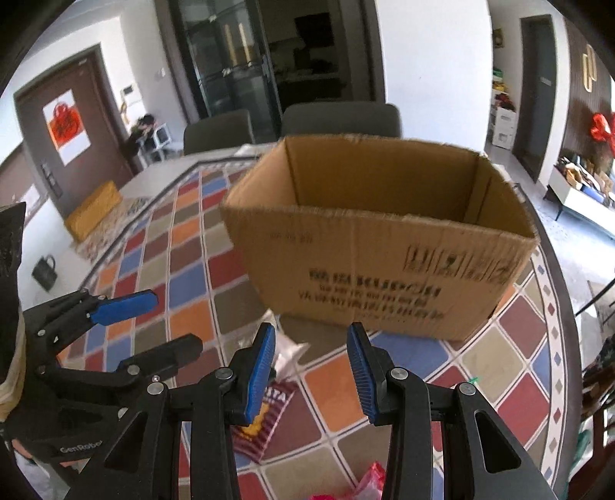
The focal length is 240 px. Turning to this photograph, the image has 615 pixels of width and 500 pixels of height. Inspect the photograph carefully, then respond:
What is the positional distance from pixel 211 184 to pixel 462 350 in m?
0.619

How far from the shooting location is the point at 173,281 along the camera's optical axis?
13.17 inches

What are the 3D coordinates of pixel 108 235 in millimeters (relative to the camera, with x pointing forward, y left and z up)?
(513, 605, 88)

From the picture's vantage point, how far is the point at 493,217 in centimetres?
16.8

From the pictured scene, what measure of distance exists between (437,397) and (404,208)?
0.790 ft

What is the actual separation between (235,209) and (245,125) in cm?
81.5

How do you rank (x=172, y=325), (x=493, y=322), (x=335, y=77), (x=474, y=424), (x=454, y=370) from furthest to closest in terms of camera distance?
(x=335, y=77) → (x=172, y=325) → (x=493, y=322) → (x=454, y=370) → (x=474, y=424)

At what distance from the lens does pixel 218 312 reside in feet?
0.936

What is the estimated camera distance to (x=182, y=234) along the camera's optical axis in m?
0.417

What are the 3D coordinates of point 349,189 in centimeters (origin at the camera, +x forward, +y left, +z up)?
(27.1, -4.6, 9.1)

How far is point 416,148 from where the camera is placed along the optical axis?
0.680ft

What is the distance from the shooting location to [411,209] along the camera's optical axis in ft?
0.868

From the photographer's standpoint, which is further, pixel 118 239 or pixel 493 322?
pixel 118 239

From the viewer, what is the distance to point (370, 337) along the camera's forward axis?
9.24 inches

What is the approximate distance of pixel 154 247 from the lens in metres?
0.410

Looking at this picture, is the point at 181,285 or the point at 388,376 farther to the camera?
the point at 181,285

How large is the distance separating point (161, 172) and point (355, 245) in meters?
0.937

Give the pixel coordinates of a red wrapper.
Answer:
(371,477)
